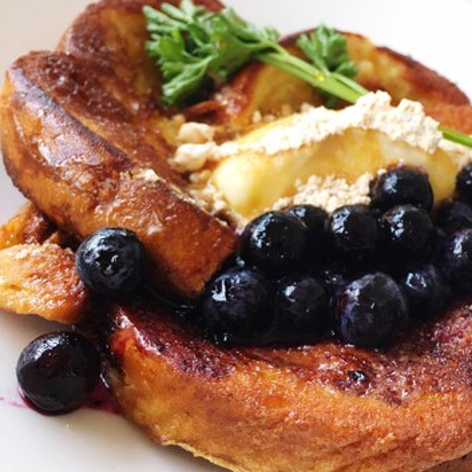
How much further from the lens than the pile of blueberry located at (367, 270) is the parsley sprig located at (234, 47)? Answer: Approximately 48 millimeters.
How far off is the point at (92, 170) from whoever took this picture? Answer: Approximately 263 millimeters.
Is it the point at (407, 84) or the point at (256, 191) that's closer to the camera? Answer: The point at (256, 191).
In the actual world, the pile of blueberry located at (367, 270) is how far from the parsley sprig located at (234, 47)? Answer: Approximately 79 millimeters.
